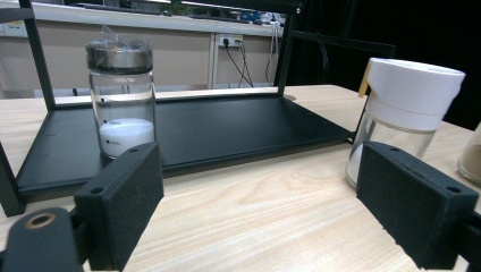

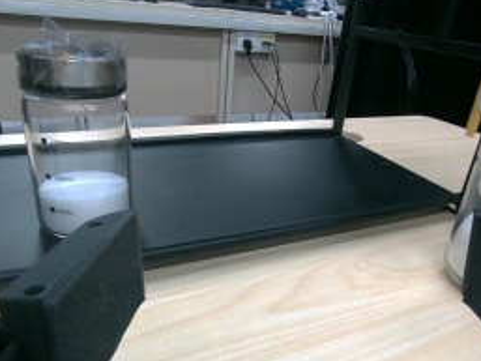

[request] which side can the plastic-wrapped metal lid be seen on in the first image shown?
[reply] left
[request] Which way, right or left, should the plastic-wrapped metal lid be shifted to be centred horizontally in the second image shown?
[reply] right
